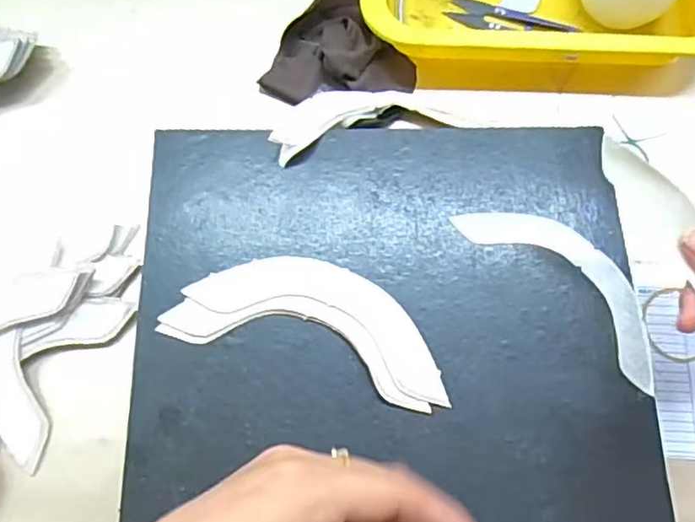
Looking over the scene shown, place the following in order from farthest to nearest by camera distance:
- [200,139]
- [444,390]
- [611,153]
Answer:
1. [200,139]
2. [444,390]
3. [611,153]

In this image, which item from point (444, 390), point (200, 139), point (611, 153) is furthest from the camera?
point (200, 139)

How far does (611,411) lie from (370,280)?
0.526ft

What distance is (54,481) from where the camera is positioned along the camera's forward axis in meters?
0.366

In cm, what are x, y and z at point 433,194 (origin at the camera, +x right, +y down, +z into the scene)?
(5.5, -4.3, 39.2)

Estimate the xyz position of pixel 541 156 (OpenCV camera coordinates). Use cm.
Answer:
(12.8, -6.9, 40.2)

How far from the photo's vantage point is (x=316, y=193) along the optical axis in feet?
1.291

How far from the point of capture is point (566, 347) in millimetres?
366

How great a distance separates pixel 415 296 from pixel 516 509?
0.434ft

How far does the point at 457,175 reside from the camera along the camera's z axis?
1.302 ft

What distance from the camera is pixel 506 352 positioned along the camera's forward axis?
365 millimetres

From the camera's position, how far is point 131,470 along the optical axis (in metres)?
0.347

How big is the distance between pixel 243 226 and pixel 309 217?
43 mm

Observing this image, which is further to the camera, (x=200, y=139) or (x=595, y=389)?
(x=200, y=139)

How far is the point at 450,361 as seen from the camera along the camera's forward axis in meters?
0.362

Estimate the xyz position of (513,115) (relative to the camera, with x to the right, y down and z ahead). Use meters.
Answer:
(0.113, -0.099, 0.416)

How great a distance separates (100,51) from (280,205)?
19.0cm

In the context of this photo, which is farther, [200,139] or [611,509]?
[200,139]

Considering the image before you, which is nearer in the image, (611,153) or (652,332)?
(611,153)

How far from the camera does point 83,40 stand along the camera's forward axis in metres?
0.449

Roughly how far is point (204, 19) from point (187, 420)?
0.942 feet

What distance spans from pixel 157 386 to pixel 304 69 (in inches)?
9.25

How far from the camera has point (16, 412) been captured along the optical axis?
0.371m
